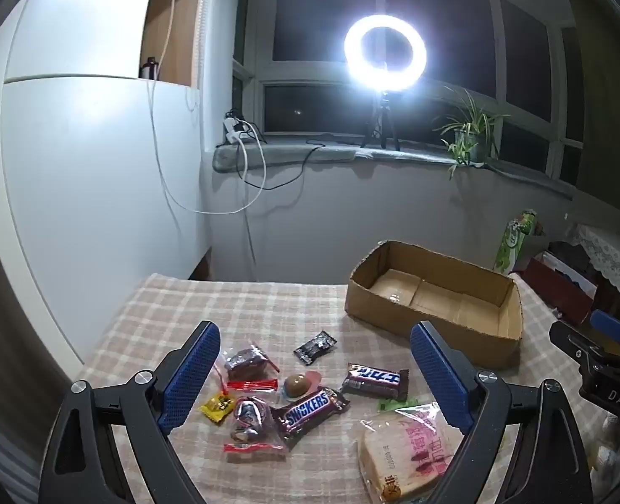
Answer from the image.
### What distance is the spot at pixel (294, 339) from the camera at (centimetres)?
~33.3 centimetres.

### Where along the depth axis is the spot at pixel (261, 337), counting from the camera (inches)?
~13.1 inches.

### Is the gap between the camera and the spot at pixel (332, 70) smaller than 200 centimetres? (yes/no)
Yes.

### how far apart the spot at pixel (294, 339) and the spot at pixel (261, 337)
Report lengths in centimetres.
~4.5 centimetres.

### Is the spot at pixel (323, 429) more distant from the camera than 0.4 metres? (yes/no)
No.

